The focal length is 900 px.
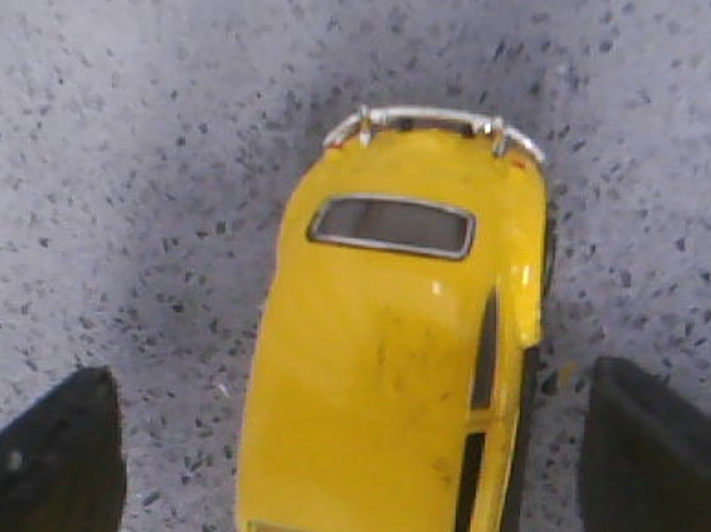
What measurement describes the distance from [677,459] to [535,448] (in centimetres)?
6.9

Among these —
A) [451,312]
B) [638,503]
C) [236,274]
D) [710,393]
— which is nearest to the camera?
[638,503]

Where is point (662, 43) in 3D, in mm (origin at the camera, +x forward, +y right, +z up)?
(157, 53, 39)

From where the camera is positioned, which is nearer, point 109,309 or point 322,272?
point 322,272

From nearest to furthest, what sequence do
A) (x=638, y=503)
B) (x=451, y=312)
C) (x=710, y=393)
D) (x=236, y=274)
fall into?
(x=638, y=503), (x=451, y=312), (x=710, y=393), (x=236, y=274)

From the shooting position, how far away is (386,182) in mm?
132

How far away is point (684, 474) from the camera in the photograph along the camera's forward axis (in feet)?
0.291

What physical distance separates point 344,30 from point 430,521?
0.310 ft

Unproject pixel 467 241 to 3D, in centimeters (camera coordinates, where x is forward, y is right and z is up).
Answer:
(12.7, 1.6, 0.4)

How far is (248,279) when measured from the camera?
0.572 ft

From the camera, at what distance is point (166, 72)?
7.19 inches

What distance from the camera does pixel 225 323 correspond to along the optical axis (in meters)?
0.175

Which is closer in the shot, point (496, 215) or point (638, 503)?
point (638, 503)

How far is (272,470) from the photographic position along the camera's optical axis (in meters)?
0.129

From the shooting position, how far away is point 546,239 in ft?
0.476

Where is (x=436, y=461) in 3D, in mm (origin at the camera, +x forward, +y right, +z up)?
(124, 11, -26)

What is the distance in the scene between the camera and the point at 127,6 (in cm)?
18.7

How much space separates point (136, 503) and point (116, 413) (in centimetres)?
6.8

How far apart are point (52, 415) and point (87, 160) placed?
0.329 ft

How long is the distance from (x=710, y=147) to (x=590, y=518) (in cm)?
7.1

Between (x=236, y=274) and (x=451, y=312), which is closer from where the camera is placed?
(x=451, y=312)

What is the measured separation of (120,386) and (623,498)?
0.354 ft

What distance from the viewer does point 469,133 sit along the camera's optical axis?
0.473ft
